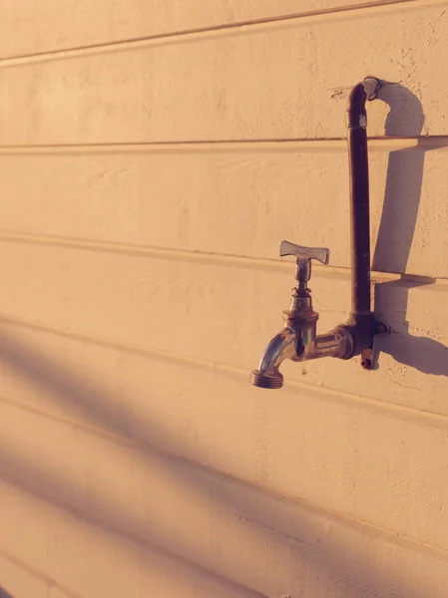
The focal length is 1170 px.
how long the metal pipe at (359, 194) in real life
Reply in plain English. close to 215 mm
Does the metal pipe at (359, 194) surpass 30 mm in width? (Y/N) N
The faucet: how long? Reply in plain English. close to 299 mm
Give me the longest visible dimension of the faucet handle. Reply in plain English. I'd guess 45 mm.
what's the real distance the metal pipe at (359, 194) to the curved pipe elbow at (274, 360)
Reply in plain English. 173 mm
